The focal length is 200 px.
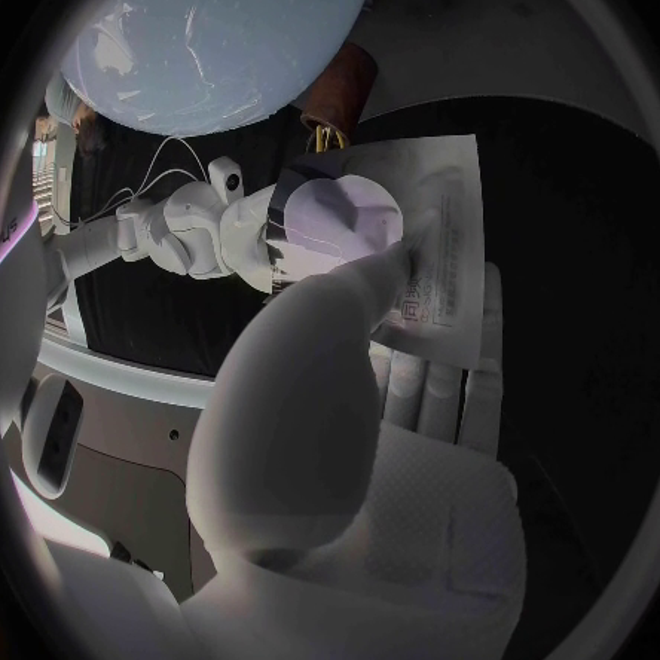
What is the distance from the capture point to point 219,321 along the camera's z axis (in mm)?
1272

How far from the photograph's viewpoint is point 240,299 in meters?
1.251

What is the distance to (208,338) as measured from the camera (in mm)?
1299

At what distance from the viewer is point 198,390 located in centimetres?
134.6

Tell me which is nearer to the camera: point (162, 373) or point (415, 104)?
point (415, 104)

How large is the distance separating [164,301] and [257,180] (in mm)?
862

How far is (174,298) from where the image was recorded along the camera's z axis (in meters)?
1.079

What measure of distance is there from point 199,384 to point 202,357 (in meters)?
0.182

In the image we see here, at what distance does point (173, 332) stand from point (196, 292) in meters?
0.334

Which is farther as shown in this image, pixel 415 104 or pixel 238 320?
pixel 238 320

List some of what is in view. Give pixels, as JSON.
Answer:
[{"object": "white printed packet", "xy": [446, 254]}]

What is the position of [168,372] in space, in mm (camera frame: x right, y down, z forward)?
(-1276, 275, 1288)

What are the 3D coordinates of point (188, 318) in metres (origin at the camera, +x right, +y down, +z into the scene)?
(-0.968, -0.054, 1.177)

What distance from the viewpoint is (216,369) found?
1440 mm

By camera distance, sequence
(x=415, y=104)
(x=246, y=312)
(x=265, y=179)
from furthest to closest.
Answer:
(x=246, y=312)
(x=265, y=179)
(x=415, y=104)

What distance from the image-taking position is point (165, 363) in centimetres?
126.8

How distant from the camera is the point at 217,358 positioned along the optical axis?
1404 millimetres

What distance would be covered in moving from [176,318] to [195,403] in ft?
1.690
